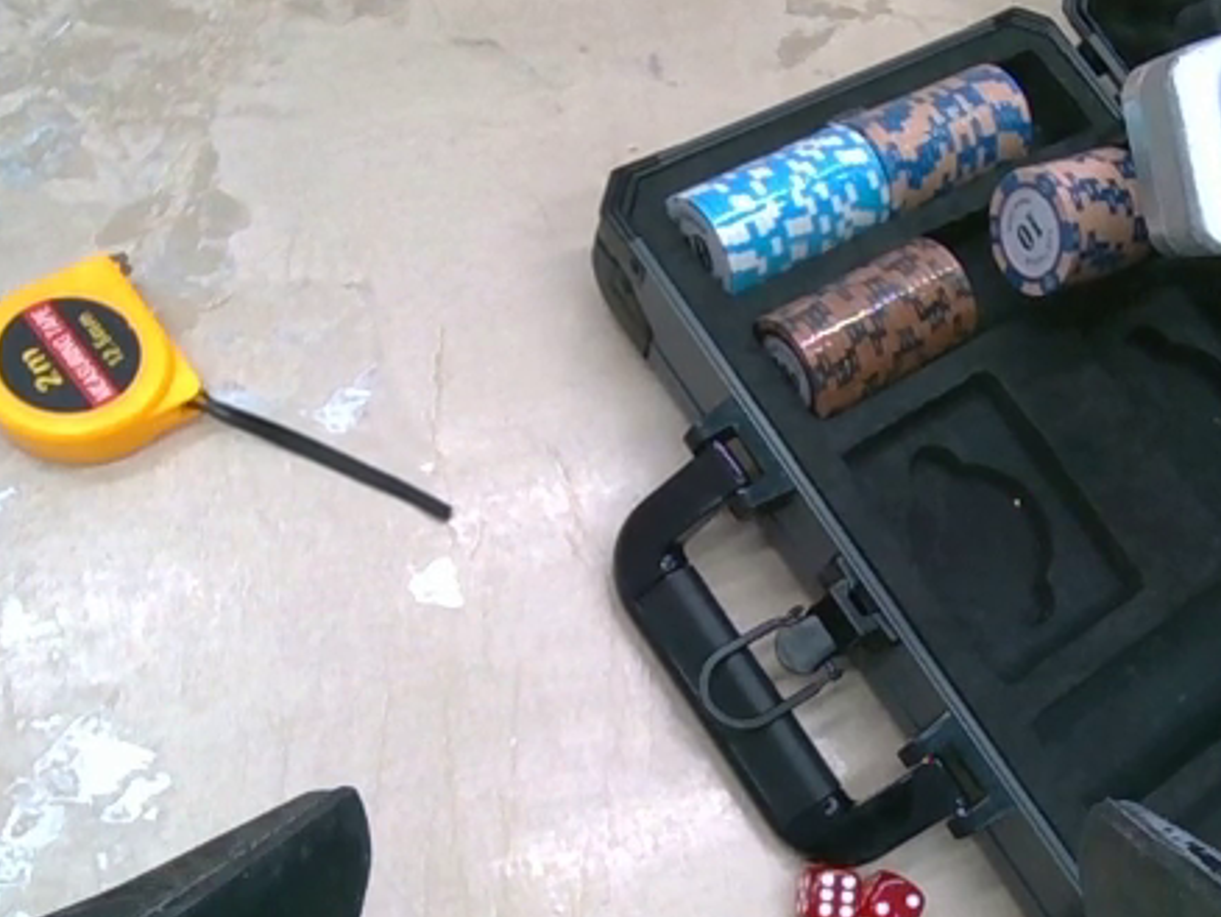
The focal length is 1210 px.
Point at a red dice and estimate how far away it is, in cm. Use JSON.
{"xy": [843, 898], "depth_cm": 38.1}
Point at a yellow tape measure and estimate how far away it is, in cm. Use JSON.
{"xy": [82, 369], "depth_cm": 36.5}
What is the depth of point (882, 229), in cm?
41.7
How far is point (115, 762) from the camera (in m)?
0.354
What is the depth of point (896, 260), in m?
0.399
